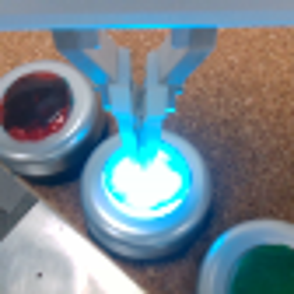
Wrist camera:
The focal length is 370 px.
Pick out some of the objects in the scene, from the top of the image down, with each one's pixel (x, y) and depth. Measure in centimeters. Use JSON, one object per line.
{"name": "red button light", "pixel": [36, 106], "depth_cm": 20.0}
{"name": "glowing blue button light", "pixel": [134, 187], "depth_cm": 17.2}
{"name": "silver metal plate", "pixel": [43, 253], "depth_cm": 66.9}

